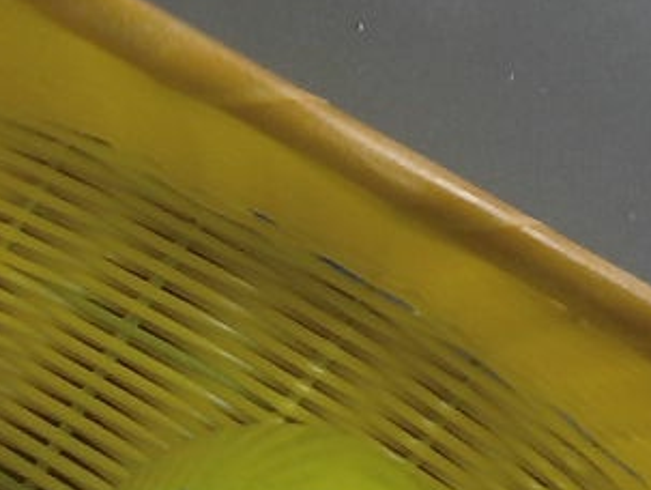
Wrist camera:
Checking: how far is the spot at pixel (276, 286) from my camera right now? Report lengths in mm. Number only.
239

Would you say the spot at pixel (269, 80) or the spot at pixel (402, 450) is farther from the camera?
spot at pixel (402, 450)

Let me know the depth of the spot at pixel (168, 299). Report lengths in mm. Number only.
242

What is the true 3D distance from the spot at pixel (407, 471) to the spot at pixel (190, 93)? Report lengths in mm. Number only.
103

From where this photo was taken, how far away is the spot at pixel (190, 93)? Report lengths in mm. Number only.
184

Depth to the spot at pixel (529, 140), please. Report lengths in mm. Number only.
239

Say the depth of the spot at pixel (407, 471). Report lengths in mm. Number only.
231

